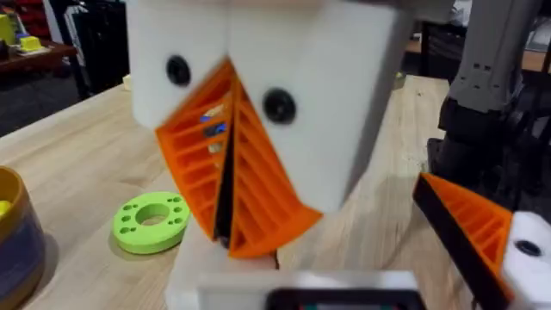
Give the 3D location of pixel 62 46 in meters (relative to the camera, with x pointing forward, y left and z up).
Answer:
(1.418, 0.954, 0.508)

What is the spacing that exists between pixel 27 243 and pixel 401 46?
13.12 inches

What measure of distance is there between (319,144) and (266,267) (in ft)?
0.251

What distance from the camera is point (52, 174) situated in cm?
45.7

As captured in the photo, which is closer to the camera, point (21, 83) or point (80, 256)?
point (80, 256)

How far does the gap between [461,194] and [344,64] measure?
13.1 cm

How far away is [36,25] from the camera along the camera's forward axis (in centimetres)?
297.9

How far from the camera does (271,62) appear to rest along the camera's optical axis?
0.096m

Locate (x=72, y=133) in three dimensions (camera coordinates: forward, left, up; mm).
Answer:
(557, 356, 43)

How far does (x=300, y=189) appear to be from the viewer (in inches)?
4.29

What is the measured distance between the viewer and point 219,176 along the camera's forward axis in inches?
5.53

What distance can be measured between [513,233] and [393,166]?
0.368 metres

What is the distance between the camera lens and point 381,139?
57.7 cm

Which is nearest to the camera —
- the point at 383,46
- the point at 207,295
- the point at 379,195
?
the point at 383,46

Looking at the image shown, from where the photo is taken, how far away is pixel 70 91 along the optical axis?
9.463 ft

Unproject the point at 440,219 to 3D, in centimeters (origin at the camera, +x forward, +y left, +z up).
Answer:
(17.2, -9.2, -3.3)

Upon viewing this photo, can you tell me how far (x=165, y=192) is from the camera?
400 mm

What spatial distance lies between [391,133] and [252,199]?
52.3 cm

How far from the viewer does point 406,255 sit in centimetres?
35.6

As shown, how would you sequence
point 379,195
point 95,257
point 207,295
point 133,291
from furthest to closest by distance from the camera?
point 379,195, point 95,257, point 133,291, point 207,295

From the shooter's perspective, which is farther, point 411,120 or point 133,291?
point 411,120

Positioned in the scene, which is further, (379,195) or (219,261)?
(379,195)
